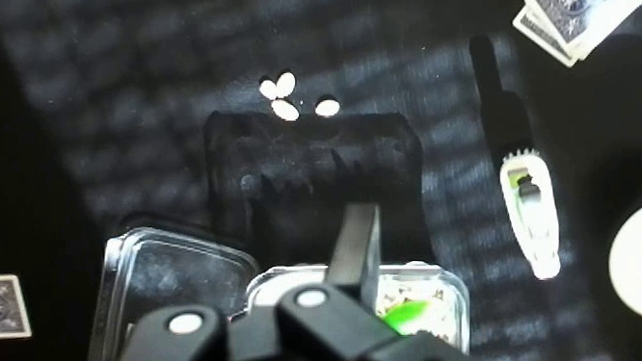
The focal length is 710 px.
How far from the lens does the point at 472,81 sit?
1.890 ft

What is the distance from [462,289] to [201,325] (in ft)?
1.63

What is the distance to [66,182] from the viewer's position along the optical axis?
667mm

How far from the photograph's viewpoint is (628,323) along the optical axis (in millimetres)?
629

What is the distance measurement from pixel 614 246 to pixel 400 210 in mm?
187

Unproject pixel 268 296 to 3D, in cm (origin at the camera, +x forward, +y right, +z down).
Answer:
(62.3, -4.2, 9.8)

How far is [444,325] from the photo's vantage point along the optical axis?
1.967 feet

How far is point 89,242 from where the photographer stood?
2.246ft

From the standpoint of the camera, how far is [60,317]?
718mm

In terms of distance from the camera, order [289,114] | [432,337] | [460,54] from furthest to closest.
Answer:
[289,114] → [460,54] → [432,337]

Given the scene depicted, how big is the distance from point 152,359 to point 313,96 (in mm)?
508

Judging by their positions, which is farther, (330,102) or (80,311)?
(80,311)

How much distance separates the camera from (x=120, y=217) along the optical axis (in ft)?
2.20

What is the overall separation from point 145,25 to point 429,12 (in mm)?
233

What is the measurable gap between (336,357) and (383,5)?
0.50m

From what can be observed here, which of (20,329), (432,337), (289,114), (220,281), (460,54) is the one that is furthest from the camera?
(20,329)

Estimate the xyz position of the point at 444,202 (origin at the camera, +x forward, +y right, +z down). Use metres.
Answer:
(0.618, 0.109, 0.020)

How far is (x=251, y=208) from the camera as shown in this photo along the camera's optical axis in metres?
0.65

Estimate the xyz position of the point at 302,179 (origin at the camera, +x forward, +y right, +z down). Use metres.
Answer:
(0.632, -0.015, -0.001)

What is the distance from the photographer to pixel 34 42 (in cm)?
62.6

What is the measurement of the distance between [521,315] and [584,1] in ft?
0.96

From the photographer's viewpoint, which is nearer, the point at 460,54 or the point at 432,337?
the point at 432,337

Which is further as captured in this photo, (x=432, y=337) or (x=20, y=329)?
(x=20, y=329)
